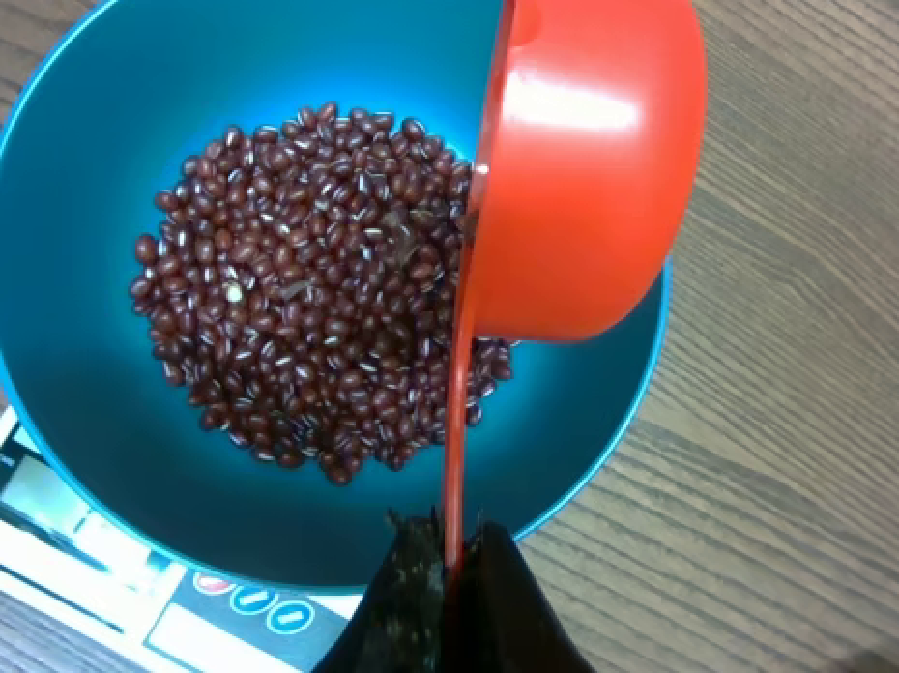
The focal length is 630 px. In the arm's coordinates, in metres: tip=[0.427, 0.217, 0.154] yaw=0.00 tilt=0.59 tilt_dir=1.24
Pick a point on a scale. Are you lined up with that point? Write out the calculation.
Scale: at (18, 530)
Where the gripper would land: (399, 474)
Offset right in the picture ≈ -0.124 m
Offset up in the picture ≈ -0.020 m
Picture right, in the arm's axes = (cos(yaw), sin(yaw)) = (cos(0.00), sin(0.00)) = (1.000, 0.000)
Picture up, in the arm's axes = (-sin(yaw), cos(yaw)) = (0.000, 1.000)
Move = offset right × picture right + offset up × picture up = -0.124 × (1.000, 0.000) + (-0.020) × (0.000, 1.000) = (-0.124, -0.020) m
Target = tip + move = (0.427, 0.217) + (-0.124, -0.020) = (0.303, 0.197) m
Length of the move = √((-0.124)² + (-0.020)²) = 0.126 m
Lined up (within 0.02 m)? 0.126 ≥ 0.02, so no
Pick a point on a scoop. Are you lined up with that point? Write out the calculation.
Scoop: at (598, 80)
Where the gripper would land: (399, 474)
Offset right in the picture ≈ 0.014 m
Offset up in the picture ≈ 0.067 m
Picture right, in the arm's axes = (cos(yaw), sin(yaw)) = (cos(0.00), sin(0.00)) = (1.000, 0.000)
Picture up, in the arm's axes = (-sin(yaw), cos(yaw)) = (0.000, 1.000)
Move = offset right × picture right + offset up × picture up = 0.014 × (1.000, 0.000) + 0.067 × (0.000, 1.000) = (0.014, 0.067) m
Target = tip + move = (0.427, 0.217) + (0.014, 0.067) = (0.441, 0.284) m
Length of the move = √(0.014² + 0.067²) = 0.068 m
Lined up (within 0.02 m)? 0.068 ≥ 0.02, so no
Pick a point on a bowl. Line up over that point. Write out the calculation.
Bowl: at (198, 55)
Where the gripper would land: (399, 474)
Offset right in the picture ≈ -0.062 m
Offset up in the picture ≈ 0.121 m
Picture right, in the arm's axes = (cos(yaw), sin(yaw)) = (cos(0.00), sin(0.00)) = (1.000, 0.000)
Picture up, in the arm's axes = (-sin(yaw), cos(yaw)) = (0.000, 1.000)
Move = offset right × picture right + offset up × picture up = -0.062 × (1.000, 0.000) + 0.121 × (0.000, 1.000) = (-0.062, 0.121) m
Target = tip + move = (0.427, 0.217) + (-0.062, 0.121) = (0.365, 0.338) m
Length of the move = √((-0.062)² + 0.121²) = 0.136 m
Lined up already (within 0.02 m)? 0.136 ≥ 0.02, so no
